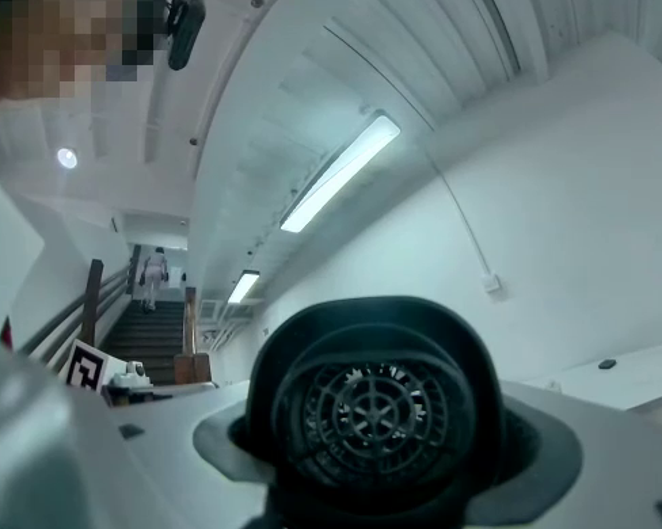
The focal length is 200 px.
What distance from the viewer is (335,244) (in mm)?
2224

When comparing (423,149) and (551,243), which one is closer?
(551,243)

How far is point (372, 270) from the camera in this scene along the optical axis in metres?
1.744

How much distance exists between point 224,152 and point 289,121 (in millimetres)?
475

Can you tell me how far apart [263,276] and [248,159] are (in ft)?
7.063

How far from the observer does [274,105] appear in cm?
115.0

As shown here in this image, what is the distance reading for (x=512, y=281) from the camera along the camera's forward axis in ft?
2.779

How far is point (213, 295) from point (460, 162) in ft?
12.856

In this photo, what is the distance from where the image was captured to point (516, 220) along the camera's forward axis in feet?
2.809

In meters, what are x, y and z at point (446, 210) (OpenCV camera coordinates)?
(0.784, -0.383, 1.235)

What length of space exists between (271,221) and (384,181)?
1254 millimetres

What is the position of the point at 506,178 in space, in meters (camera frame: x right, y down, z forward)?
(1.043, -0.556, 0.911)

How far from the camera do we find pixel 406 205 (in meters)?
1.533

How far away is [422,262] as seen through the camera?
4.430 ft

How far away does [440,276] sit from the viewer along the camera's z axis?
1.226 meters

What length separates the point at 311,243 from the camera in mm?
2643

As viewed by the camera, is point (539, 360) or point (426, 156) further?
point (426, 156)

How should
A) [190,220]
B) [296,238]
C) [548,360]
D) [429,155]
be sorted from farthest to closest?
1. [296,238]
2. [190,220]
3. [429,155]
4. [548,360]

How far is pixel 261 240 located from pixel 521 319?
8.568ft

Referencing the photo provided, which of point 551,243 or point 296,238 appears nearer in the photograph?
point 551,243

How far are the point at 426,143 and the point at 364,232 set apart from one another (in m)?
0.965

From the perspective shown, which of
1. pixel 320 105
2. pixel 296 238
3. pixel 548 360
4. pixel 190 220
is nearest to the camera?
pixel 548 360

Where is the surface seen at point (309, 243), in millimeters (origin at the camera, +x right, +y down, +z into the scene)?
(-273, -271, 2660)
